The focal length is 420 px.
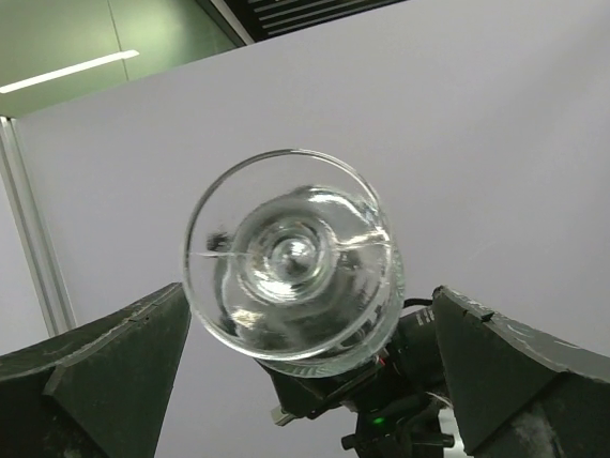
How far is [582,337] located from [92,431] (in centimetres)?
68.7

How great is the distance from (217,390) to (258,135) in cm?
42.2

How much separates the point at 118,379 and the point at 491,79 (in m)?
0.623

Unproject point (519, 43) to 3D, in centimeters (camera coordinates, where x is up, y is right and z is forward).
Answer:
(25.7, 29.7, 57.4)

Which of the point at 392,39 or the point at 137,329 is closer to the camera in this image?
the point at 137,329

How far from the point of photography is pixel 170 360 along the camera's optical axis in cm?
12.9

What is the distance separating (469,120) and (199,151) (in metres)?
0.404

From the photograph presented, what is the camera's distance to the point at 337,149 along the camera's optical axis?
0.621m

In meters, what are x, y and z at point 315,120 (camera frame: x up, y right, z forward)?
(0.161, 0.015, 0.624)

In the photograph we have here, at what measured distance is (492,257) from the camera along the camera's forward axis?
599mm

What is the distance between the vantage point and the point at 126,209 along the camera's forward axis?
68.4cm

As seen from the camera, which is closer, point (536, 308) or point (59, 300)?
point (536, 308)

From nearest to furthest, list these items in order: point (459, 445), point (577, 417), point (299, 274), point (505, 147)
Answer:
1. point (577, 417)
2. point (299, 274)
3. point (459, 445)
4. point (505, 147)

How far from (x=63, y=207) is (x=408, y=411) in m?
0.645

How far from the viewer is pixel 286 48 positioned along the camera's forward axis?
0.627 m

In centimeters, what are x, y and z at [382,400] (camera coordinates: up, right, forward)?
(-13.2, 5.9, 31.4)

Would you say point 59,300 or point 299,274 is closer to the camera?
point 299,274

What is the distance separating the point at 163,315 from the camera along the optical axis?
122 millimetres

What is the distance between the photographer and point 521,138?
58.0 cm

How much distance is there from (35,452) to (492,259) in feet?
2.034

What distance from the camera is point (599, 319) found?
58.3 centimetres

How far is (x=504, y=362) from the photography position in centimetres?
9.2

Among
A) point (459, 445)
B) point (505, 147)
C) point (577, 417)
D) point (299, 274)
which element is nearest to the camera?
point (577, 417)
